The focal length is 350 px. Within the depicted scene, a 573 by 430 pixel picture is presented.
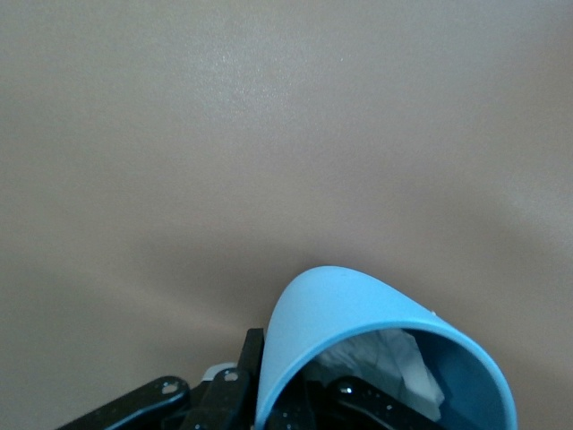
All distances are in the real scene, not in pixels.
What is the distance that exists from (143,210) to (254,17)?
122 mm

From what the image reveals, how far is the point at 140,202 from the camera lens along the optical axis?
0.197 m

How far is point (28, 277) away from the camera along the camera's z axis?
20.1 centimetres

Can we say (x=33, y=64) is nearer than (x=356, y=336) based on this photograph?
No

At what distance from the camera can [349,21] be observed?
187 millimetres

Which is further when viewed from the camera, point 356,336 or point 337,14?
point 337,14

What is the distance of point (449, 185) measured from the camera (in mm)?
201

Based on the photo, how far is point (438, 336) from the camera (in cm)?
14.4

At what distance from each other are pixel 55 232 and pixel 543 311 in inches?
11.65

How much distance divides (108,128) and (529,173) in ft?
0.793

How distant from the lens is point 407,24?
18.8 cm

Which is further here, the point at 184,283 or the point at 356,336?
the point at 184,283

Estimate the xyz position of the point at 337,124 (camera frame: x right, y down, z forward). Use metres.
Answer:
(0.027, -0.053, 0.194)

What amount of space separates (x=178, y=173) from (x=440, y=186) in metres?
0.150

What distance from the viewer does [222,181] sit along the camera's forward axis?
0.197 meters

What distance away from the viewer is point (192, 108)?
191 mm

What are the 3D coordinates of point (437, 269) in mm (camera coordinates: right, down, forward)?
(89, 30, 207)
